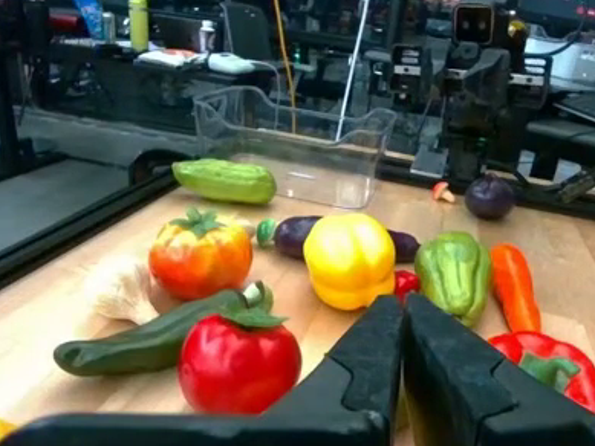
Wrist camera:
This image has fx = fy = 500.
(1) Sliding the red pepper at (548, 358) straight sideways in the image until it meets the tomato at (202, 249), which direction would it travel: right or left?
(1) right
(2) left
Solution: (2) left
(2) If this photo is mirrored horizontally, which side of the yellow pepper at (347, 249) will the tomato at (202, 249) be on, left or right?
(1) left
(2) right
Solution: (2) right
(3) In a coordinate system for this image where y increases upward, would the tomato at (202, 249) get a higher y value than the red pepper at (548, 358)?
(1) no
(2) yes
Solution: (2) yes
(4) If depth is the z coordinate along the optical axis, pointing away from the lens, is the depth of the yellow pepper at (347, 249) higher than that of the red pepper at (548, 358)?
(1) yes
(2) no
Solution: (1) yes
(5) To set a block down between the yellow pepper at (347, 249) and the red pepper at (548, 358) in the image, which side of the yellow pepper at (347, 249) should it go on, right or left?
(1) left
(2) right
Solution: (2) right
(6) Were both items moved onto the same ray from the camera without changing their distances, which would be the occluded one, the red pepper at (548, 358) or the yellow pepper at (347, 249)?
(1) the yellow pepper
(2) the red pepper
Solution: (1) the yellow pepper
